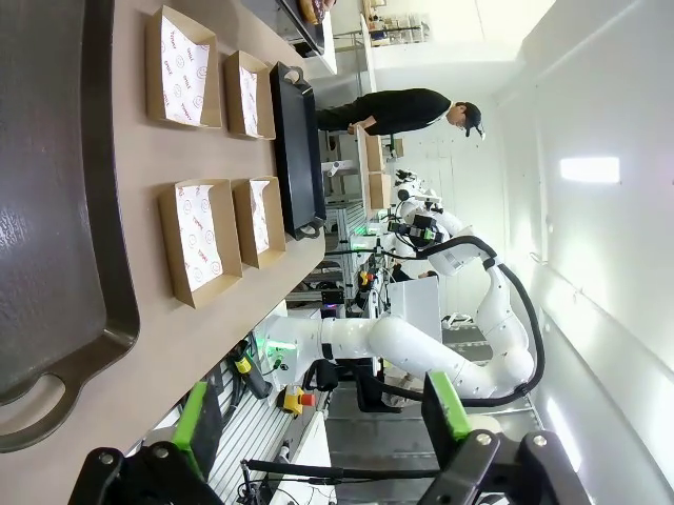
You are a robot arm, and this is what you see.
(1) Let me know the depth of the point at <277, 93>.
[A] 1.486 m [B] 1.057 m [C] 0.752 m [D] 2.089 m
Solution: C
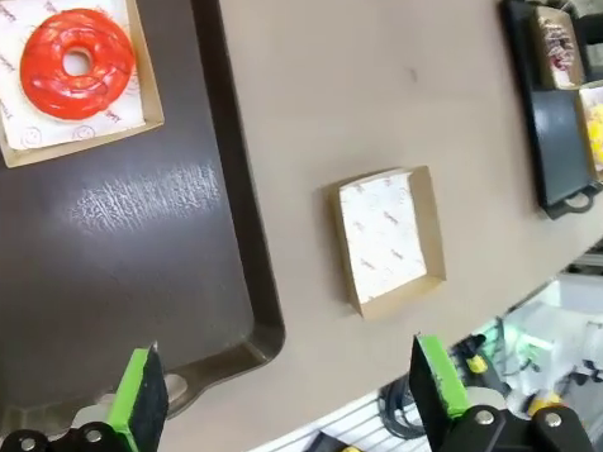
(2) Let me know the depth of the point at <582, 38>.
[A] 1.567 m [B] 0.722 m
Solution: B
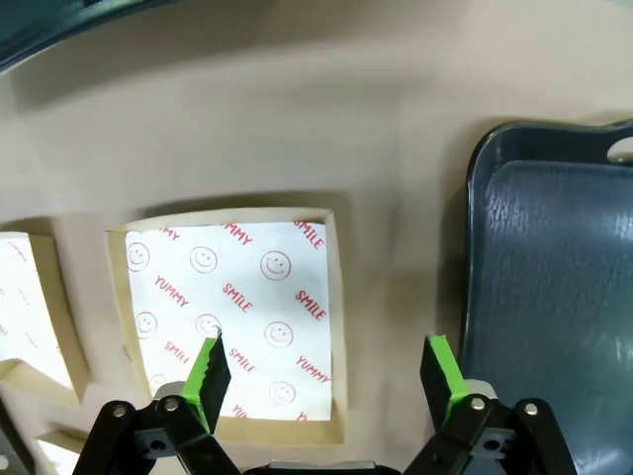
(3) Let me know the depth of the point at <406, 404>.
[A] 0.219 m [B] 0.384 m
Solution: A
